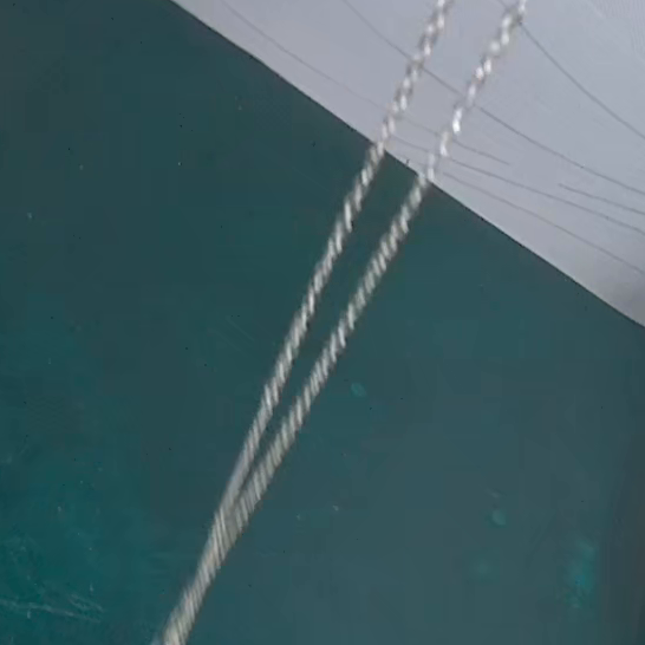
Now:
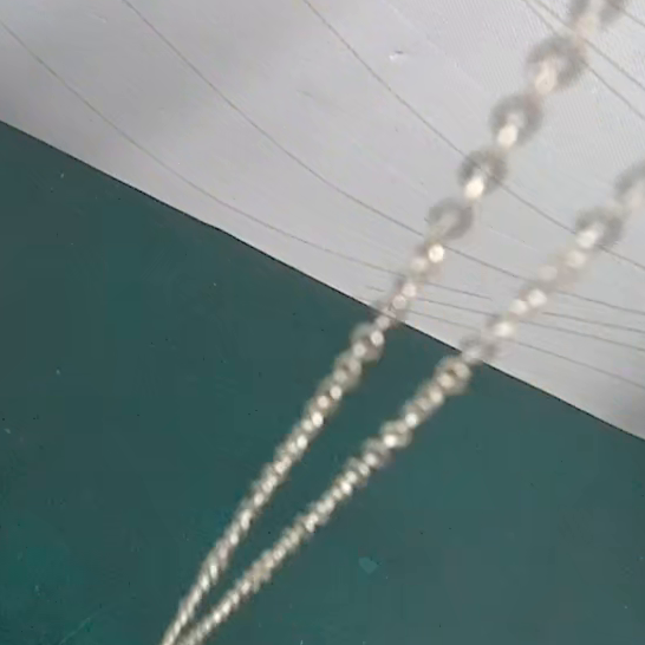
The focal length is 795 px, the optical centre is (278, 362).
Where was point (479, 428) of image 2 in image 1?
[479, 284]
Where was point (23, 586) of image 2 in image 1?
[36, 357]
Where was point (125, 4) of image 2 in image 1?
out of view
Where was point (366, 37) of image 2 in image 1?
out of view
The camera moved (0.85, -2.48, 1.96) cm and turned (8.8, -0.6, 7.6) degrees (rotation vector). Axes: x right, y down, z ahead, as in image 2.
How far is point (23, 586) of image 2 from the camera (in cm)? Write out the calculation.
Match in image 1: (36, 357)
Lens distortion: small, but non-square pixels can throw off triangulation
Estimated depth ≈ 37.9 cm
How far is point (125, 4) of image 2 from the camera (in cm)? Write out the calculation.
Match in image 1: out of view, so can't triangulate
Estimated depth ≈ 59.8 cm
